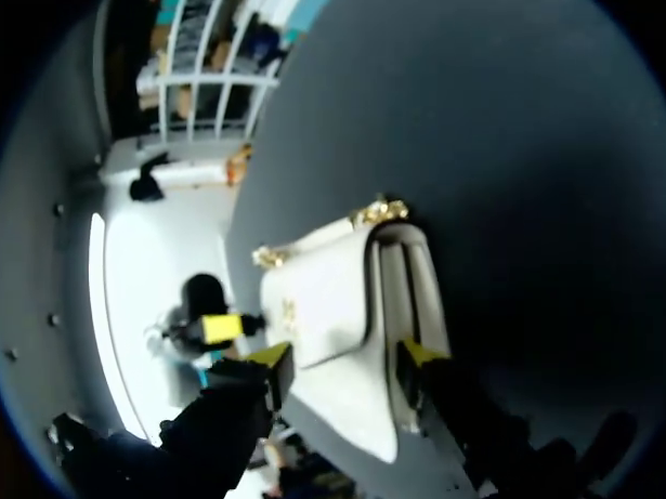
Tell me the distance between the bag seen at [335, 302] and the spot at [212, 79]. Give it in millimeters. Tell me briefly.
=> Roughly 3113 millimetres in a straight line.
Tell me the distance between the spot at [370, 339] and the spot at [272, 69]. Give it in millimeters. Tell me briefly.
=> Roughly 3209 millimetres in a straight line.
Tell me the distance between the spot at [328, 65] and the spot at [276, 165]. Give it in millimeters. Tell me briefly.
=> Roughly 164 millimetres in a straight line.
Tell me the distance between the spot at [285, 254] and the spot at [312, 161]. Give it in millimeters. Tell me briefly.
=> Roughly 101 millimetres in a straight line.
What's the depth of the bag seen at [335, 302] in this frame? Give it in millimeters. Answer in a sentence.
=> It's about 117 millimetres away.
For this image, determine the depth of the spot at [212, 79]. Give it in millimeters. Tell me briefly.
=> Close to 1925 millimetres.
Say the depth of the spot at [328, 65]. Give it in millimeters. Answer in a sentence.
=> The depth is 180 millimetres.
Quick one: the spot at [272, 69] or the spot at [312, 161], which is farther out from the camera? Answer in a sentence.
=> The spot at [272, 69] lies farther out.
